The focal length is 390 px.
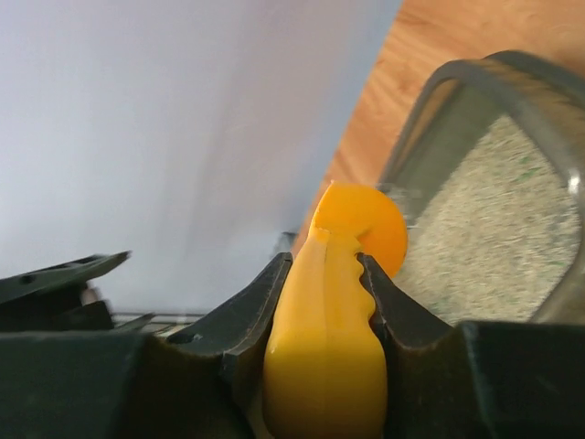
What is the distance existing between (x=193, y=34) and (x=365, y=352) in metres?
0.638

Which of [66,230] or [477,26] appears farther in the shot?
[66,230]

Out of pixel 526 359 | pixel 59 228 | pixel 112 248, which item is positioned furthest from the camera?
pixel 112 248

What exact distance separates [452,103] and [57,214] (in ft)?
2.352

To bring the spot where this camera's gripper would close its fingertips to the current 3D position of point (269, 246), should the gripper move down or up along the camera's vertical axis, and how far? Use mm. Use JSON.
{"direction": "down", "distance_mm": 46}

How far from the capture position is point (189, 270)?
0.922 meters

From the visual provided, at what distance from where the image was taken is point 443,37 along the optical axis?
485 millimetres

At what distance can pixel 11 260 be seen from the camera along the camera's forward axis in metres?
0.798

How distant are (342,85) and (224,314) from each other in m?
0.681

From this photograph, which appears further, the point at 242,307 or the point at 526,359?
the point at 242,307

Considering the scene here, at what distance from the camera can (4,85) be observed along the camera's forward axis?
60.1 centimetres

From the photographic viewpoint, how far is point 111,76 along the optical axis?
2.045 ft

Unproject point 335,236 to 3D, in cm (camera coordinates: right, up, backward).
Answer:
(1.7, -0.7, -15.7)

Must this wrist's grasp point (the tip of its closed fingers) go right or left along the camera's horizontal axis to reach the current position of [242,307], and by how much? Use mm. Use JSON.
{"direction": "left", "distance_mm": 17}

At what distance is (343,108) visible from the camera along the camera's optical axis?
73.8 cm

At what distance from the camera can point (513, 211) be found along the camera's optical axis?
1.154 feet

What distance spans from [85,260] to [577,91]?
42.4cm

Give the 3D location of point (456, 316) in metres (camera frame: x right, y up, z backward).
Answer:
(0.175, -0.104, -0.404)

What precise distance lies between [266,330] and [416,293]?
16.44 inches

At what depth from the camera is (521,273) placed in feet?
1.109

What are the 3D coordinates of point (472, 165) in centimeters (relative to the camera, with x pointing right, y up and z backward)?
(19.3, 5.7, -40.5)

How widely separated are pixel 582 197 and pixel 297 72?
56.0cm

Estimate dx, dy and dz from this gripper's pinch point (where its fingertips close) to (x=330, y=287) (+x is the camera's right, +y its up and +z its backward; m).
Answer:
(0.004, 0.000, 0.051)

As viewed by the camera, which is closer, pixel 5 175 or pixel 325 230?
pixel 325 230

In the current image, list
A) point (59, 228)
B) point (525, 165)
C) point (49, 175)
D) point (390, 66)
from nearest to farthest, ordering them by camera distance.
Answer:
point (525, 165)
point (390, 66)
point (49, 175)
point (59, 228)

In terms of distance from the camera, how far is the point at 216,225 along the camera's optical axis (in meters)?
0.856

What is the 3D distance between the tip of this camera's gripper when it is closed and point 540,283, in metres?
0.274
